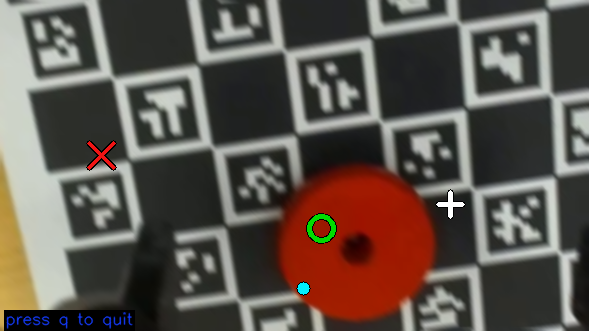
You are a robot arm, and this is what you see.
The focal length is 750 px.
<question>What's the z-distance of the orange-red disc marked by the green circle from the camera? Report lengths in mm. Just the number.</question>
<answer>172</answer>
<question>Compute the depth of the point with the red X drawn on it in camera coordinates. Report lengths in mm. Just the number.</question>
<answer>175</answer>
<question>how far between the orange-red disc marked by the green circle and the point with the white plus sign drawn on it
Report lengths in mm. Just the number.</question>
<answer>35</answer>
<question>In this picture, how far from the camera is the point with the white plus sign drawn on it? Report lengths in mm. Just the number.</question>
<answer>186</answer>
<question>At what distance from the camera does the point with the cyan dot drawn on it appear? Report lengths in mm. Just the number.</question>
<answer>177</answer>
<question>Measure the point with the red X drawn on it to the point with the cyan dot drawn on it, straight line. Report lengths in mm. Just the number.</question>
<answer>57</answer>
